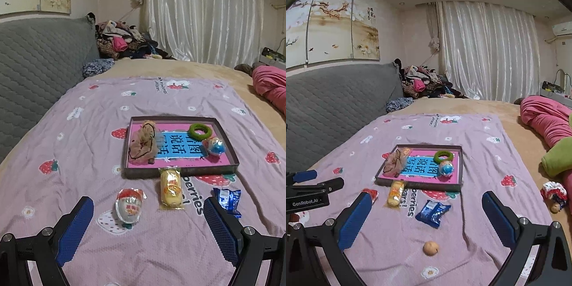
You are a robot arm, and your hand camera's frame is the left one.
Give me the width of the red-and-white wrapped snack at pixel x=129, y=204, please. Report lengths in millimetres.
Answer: 51 millimetres
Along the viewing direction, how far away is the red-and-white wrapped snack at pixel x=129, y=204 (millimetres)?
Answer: 280 millimetres
